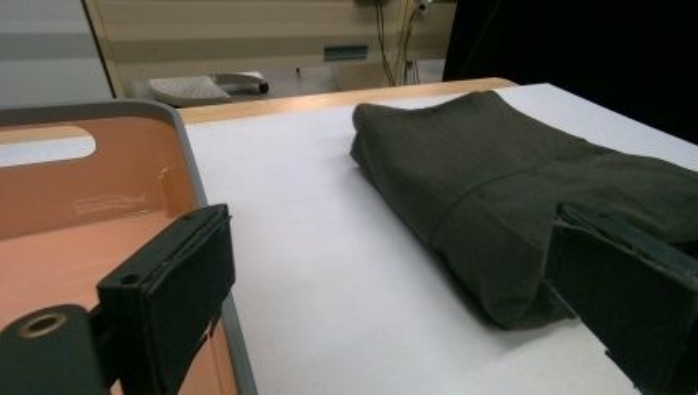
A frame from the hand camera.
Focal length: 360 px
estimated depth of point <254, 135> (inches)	15.4
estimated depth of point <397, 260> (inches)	10.2
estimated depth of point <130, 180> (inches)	10.1
